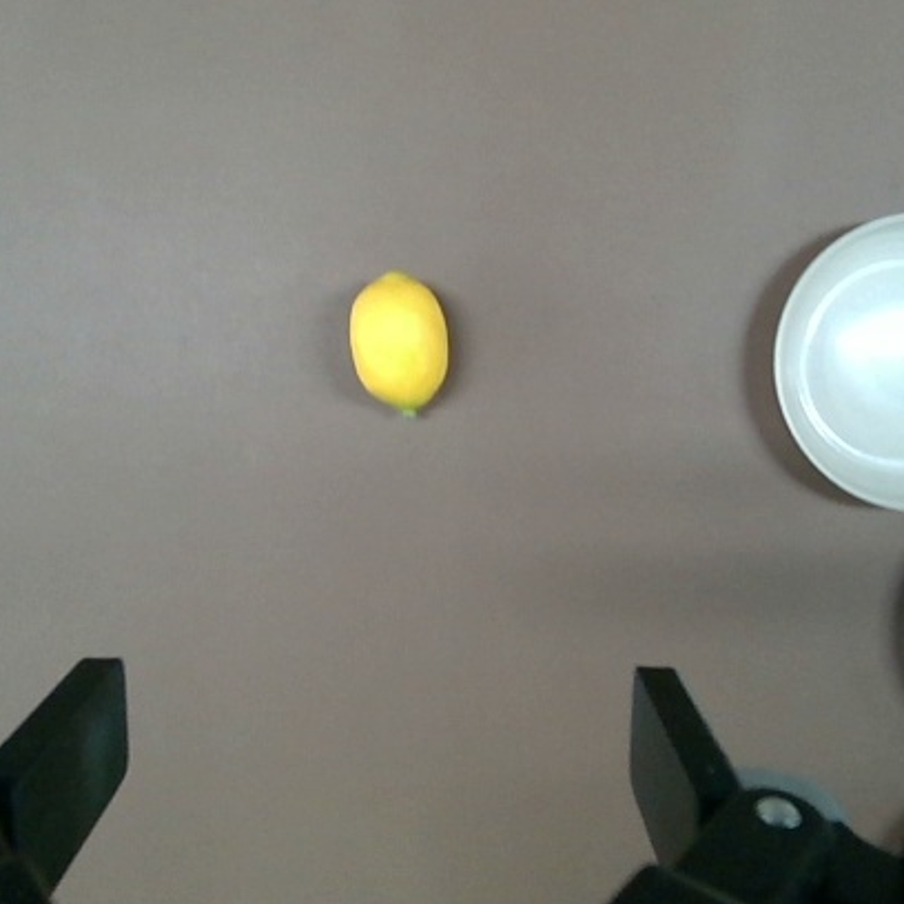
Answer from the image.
- Wrist image vertical direction from the tool axis for the lemon: up
- fingertips to the lemon along approach axis (inches): 14.6
